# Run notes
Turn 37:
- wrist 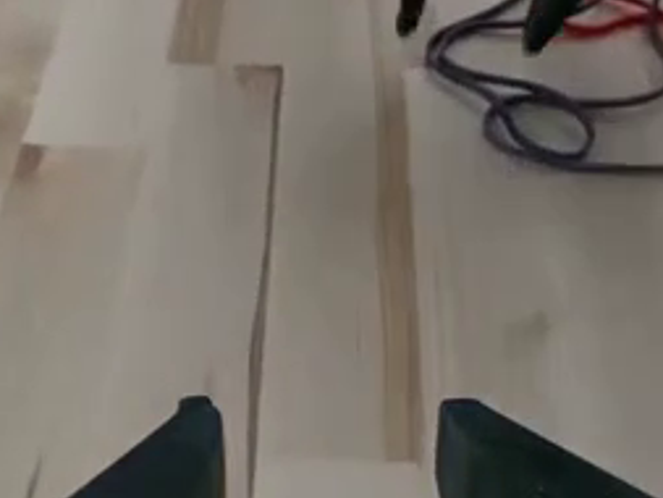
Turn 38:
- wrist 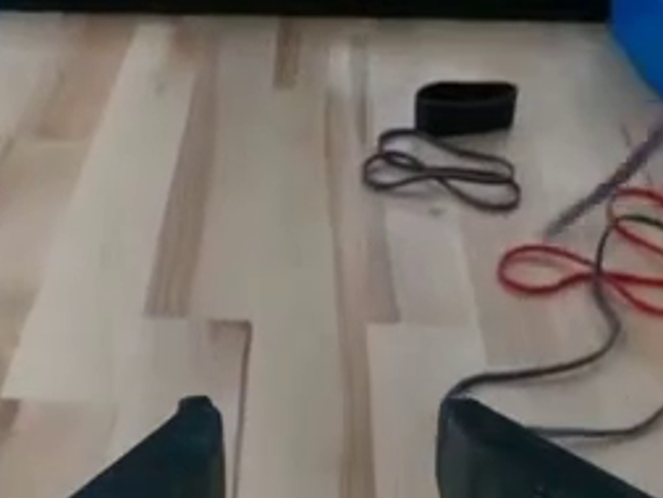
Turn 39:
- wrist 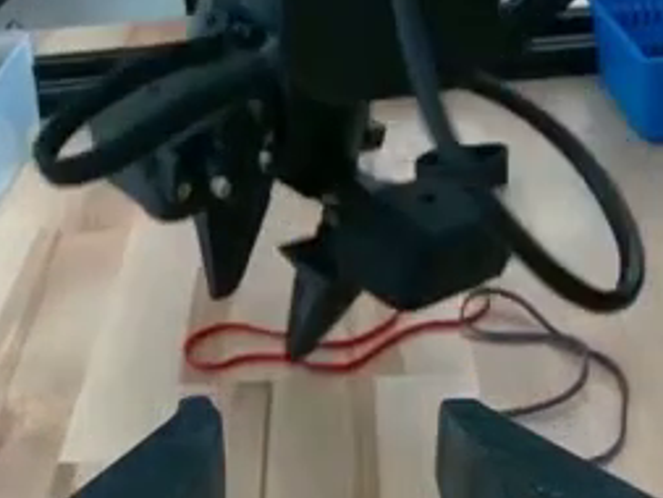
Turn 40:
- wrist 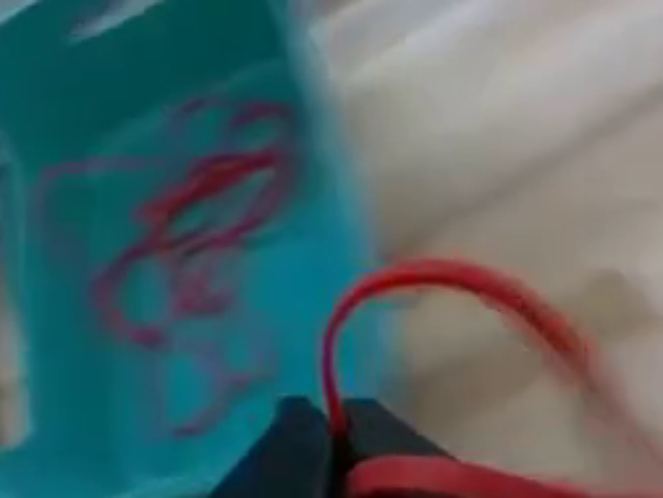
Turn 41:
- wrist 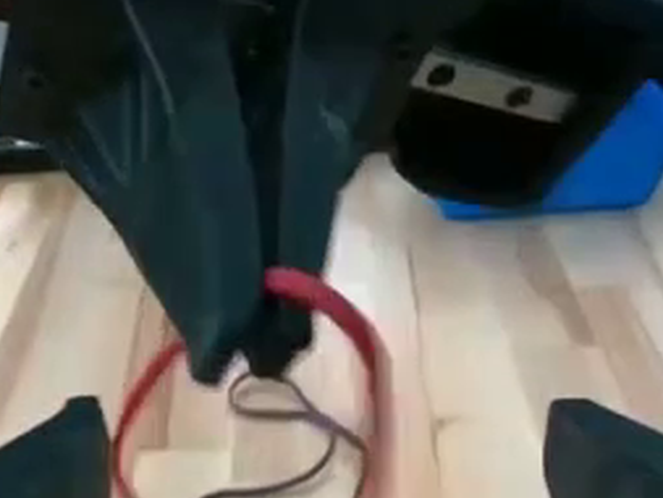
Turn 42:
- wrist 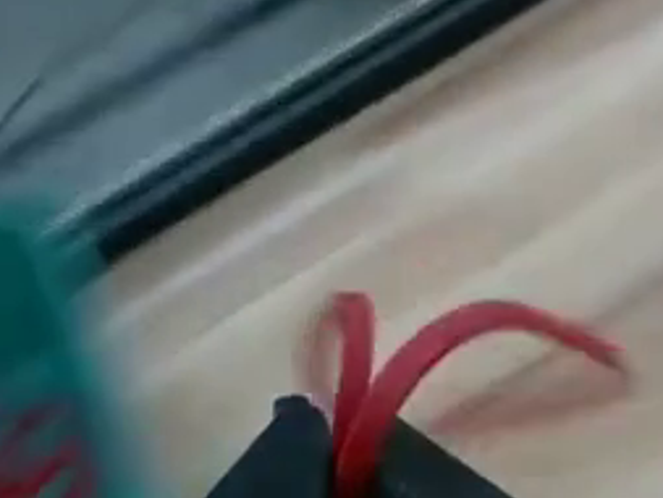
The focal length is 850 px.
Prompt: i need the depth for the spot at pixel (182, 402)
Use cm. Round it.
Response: around 31cm

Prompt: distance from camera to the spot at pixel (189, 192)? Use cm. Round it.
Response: around 35cm

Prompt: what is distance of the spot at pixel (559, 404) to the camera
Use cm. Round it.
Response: around 28cm

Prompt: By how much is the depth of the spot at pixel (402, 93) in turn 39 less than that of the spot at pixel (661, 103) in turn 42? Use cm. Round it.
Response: 11cm

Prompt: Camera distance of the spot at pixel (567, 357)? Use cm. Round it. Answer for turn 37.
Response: around 24cm

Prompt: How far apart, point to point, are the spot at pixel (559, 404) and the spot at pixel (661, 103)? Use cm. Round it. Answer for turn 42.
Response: around 14cm

